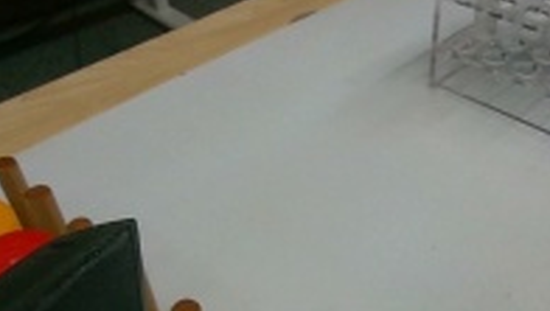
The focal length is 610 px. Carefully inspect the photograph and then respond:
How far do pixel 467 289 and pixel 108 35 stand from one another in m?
1.780

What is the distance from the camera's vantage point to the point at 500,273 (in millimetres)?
287

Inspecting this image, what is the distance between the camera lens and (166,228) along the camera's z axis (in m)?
0.339

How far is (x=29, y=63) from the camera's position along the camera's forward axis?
1.826 meters

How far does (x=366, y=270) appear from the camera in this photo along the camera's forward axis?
0.299 m

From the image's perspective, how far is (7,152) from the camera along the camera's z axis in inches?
17.49

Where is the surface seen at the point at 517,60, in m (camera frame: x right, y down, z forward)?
(0.156, -0.062, 0.380)

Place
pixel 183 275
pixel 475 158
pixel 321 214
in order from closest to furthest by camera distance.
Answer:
pixel 183 275 → pixel 321 214 → pixel 475 158

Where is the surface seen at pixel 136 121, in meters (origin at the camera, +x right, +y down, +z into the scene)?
(-0.088, -0.020, 0.424)

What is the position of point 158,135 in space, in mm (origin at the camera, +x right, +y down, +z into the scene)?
(-71, -11, 408)

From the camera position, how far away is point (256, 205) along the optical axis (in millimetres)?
346

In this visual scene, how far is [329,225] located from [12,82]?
1601 mm

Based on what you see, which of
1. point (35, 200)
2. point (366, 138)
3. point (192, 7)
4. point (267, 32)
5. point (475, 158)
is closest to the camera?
point (35, 200)

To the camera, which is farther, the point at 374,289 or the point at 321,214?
the point at 321,214

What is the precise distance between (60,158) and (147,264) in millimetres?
115

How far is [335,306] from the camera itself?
0.929 feet

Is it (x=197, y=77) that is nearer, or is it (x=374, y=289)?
(x=374, y=289)

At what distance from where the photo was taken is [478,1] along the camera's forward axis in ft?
1.232

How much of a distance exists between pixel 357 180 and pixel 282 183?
1.73 inches

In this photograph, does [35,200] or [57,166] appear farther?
[57,166]

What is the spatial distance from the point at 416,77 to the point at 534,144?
10.8cm

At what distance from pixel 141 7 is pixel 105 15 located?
120 mm

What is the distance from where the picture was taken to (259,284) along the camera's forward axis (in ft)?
0.986
